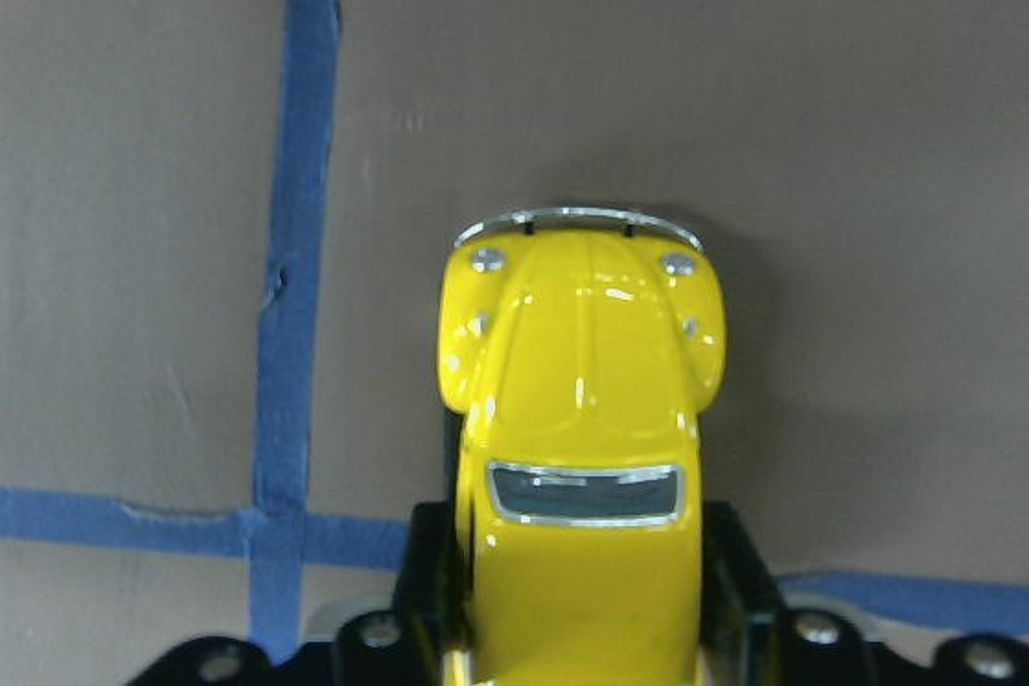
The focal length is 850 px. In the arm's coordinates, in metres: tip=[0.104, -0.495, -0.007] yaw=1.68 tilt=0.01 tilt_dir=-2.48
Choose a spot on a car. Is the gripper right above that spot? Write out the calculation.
Car: at (580, 313)
Spot straight below the gripper: (571, 553)
Offset right in the image ~ 0.000 m
Offset up in the image ~ 0.048 m
Image right, in the arm's axes = (cos(yaw), sin(yaw)) = (cos(1.68), sin(1.68)) = (-0.109, 0.994)
Image up, in the arm's axes = (-sin(yaw), cos(yaw)) = (-0.994, -0.109)
Move = offset right * image right + offset up * image up = 0.000 * (-0.109, 0.994) + 0.048 * (-0.994, -0.109) = (-0.048, -0.005) m
Goal = tip + move = (0.104, -0.495) + (-0.048, -0.005) = (0.056, -0.500) m
Length of the move = sqrt((-0.048)**2 + (-0.005)**2) = 0.048 m
Lined up (within 0.02 m)? 0.048 >= 0.02, so no
